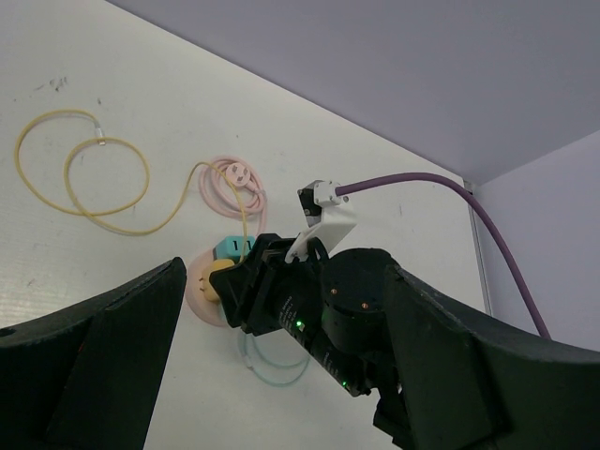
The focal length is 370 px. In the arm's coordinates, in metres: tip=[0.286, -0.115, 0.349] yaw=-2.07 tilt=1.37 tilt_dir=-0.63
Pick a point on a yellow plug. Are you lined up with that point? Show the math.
Yellow plug: pixel (219, 264)
Spot straight below the gripper: (125, 351)
Error right in the picture: about 0.074 m
Error up in the picture: about 0.098 m
Picture right, in the arm's axes = (cos(yaw), sin(yaw)) = (cos(-2.07), sin(-2.07)) = (-0.479, -0.878)
Picture up, in the arm's axes = (-sin(yaw), cos(yaw)) = (0.878, -0.479)
Move = error right * picture right + error up * picture up = 0.074 * (-0.479, -0.878) + 0.098 * (0.878, -0.479) = (0.051, -0.112) m
New position = tip + move = (0.286, -0.115) + (0.051, -0.112) = (0.337, -0.227) m
Distance to move = sqrt(0.051^2 + (-0.112)^2) = 0.123 m
Lined up (within 0.02 m)? 0.123 >= 0.02, so no
